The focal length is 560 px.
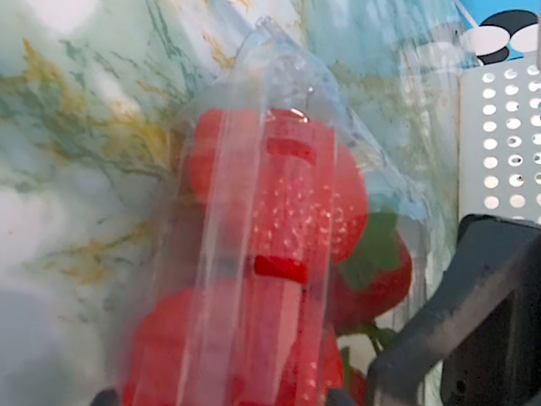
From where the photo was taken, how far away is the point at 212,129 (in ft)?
0.43

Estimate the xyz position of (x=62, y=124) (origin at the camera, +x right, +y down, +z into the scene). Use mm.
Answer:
(-40, -15, 105)

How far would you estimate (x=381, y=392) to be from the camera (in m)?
0.14

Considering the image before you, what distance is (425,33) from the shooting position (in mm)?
376

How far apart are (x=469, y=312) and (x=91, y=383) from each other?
0.10 meters

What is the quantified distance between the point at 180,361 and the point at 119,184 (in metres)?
0.04

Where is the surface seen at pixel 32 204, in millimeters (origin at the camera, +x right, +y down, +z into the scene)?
(-43, 0, 98)

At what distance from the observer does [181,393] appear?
10.7 centimetres

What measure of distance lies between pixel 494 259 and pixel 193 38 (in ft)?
0.34

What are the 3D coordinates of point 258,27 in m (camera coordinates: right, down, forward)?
(-0.004, -0.053, 0.173)

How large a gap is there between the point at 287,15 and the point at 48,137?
11.5 cm

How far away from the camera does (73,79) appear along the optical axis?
107 millimetres

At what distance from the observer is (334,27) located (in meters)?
0.23

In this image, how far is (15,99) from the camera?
95 mm

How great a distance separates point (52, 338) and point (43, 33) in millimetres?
53

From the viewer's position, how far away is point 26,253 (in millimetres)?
98

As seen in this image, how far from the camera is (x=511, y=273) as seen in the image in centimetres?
17.2

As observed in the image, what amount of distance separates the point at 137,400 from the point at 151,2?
0.270ft
